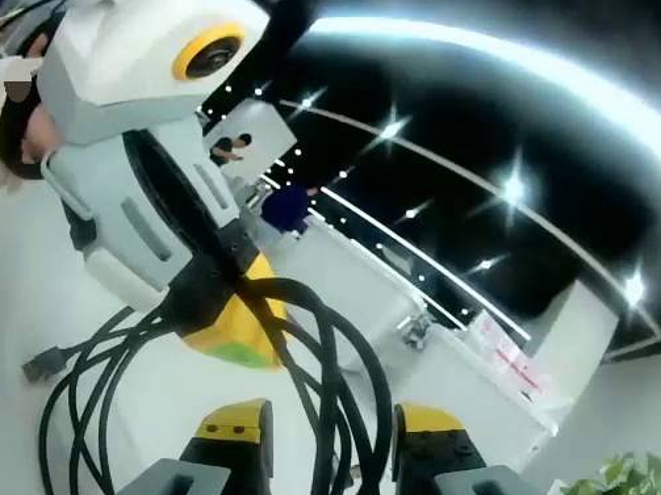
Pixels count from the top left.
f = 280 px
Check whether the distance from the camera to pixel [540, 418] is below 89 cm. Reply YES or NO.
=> YES.
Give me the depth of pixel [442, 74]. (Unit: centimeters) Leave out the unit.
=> 218.3
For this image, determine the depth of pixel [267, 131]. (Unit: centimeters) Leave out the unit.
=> 467.3
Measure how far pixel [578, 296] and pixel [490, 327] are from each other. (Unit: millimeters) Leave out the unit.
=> 2670
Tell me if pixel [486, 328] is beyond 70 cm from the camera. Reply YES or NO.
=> NO.
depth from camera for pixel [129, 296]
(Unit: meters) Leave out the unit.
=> 0.071
